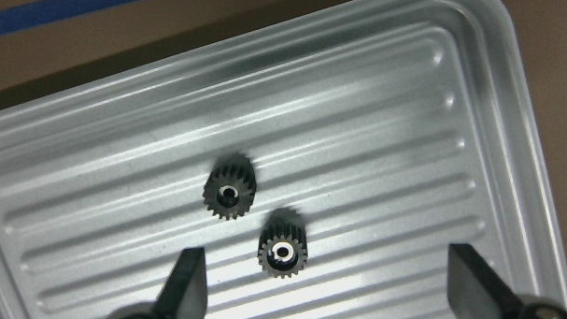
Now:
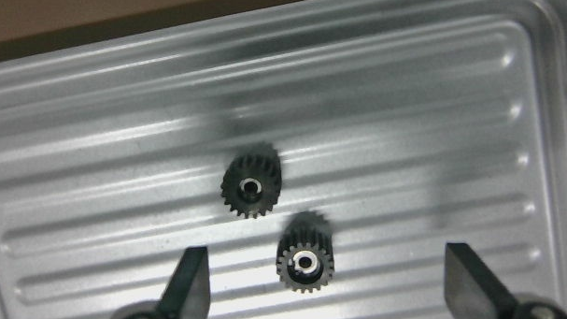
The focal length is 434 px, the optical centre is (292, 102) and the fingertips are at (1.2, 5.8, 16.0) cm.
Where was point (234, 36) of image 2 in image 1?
[203, 64]
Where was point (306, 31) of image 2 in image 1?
[263, 54]
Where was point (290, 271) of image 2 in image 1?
[270, 261]
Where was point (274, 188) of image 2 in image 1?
[248, 192]
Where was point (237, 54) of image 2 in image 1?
[206, 80]
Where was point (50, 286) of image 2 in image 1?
[67, 296]
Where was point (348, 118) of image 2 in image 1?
[307, 124]
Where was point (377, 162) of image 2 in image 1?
[336, 159]
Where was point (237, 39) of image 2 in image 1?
[205, 67]
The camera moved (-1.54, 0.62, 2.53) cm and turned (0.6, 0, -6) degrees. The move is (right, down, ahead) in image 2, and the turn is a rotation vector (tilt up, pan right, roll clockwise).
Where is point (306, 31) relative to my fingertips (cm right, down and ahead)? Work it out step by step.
Same point in image 1: (263, 54)
Lens distortion: small
Without the rotation = (263, 54) rotated by (-0.6, 0, 6) degrees = (268, 56)
Disparity in x = 268 - 306 = -38 px
Pixels from centre = 268 - 292 = -24 px
Depth = (focal length × move right - pixels from centre × move ahead) / disparity = (434 × (-1.54) - (-24) × 2.53) / (-38) = (-668.36 - (-60.72)) / (-38) = -607.64 / (-38) = 16.0 cm
Right of the camera = (x - centre x) × depth / focal length = (306 - 292) × 16.0 / 434 = 0.5 cm
Down from the camera = (y - centre y) × depth / focal length = (31 - 102) × 16.0 / 434 = -2.6 cm
Offset = (right, down, depth) - fingertips = (0.5, -2.6, 16.0) - (1.2, 5.8, 16.0) = (-0.7, -8.4, 0.0) cm
Between the fingers? no
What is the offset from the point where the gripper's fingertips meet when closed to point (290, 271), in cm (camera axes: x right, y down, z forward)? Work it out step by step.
Same point in image 1: (270, 261)
Lens distortion: small
Without the rotation = (270, 261) rotated by (-0.6, 0, 6) degrees = (253, 263)
Disparity in x = 253 - 290 = -37 px
Pixels from centre = 253 - 292 = -39 px
Depth = (focal length × move right - pixels from centre × move ahead) / disparity = (434 × (-1.54) - (-39) × 2.53) / (-37) = (-668.36 - (-98.67)) / (-37) = -569.69 / (-37) = 15.4 cm
Right of the camera = (x - centre x) × depth / focal length = (290 - 292) × 15.4 / 434 = -0.1 cm
Down from the camera = (y - centre y) × depth / focal length = (271 - 102) × 15.4 / 434 = 6.0 cm
Offset = (right, down, depth) - fingertips = (-0.1, 6.0, 15.4) - (1.2, 5.8, 16.0) = (-1.3, 0.2, -0.6) cm
Between the fingers? yes
